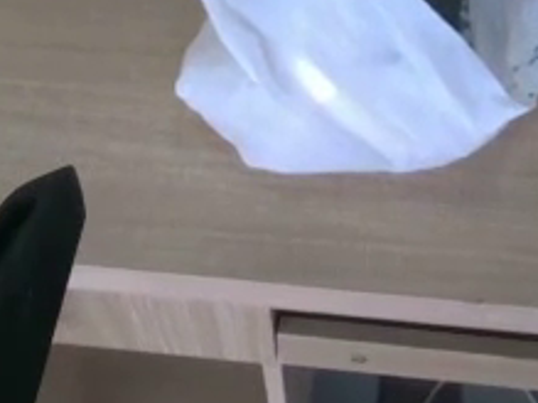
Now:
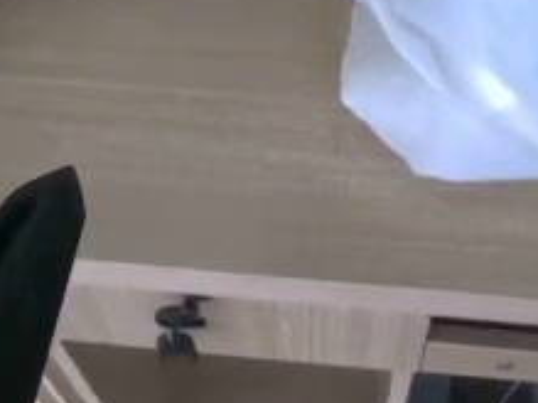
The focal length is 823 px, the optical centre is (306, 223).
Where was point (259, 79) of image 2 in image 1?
[109, 72]
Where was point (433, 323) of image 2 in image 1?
[277, 315]
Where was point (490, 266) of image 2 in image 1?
[313, 258]
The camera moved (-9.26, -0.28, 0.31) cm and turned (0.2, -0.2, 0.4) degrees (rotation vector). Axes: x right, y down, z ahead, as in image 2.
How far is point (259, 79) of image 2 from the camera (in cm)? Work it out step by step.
Same point in image 1: (109, 72)
Lens distortion: small
Without the rotation = (109, 72) rotated by (-0.2, 0.2, -0.4) degrees = (111, 76)
Shift in x = 111 − 259 = -148 px
Pixels from centre = 111 − 306 = -195 px
Depth = (focal length × move right − pixels from centre × move ahead) ÷ shift = (823 × (-9.26) − (-195) × 0.31) ÷ (-148) = (-7620.98 − (-60.45)) ÷ (-148) = -7560.53 ÷ (-148) = 51.1 cm
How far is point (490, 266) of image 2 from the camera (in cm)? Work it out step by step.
Same point in image 1: (313, 258)
Lens distortion: small
Without the rotation = (313, 258) rotated by (-0.2, 0.2, -0.4) degrees = (316, 261)
Shift in x = 316 − 490 = -174 px
Pixels from centre = 316 − 306 = 10 px
Depth = (focal length × move right − pixels from centre × move ahead) ÷ shift = (823 × (-9.26) − 10 × 0.31) ÷ (-174) = (-7620.98 − 3.1) ÷ (-174) = -7624.08 ÷ (-174) = 43.8 cm
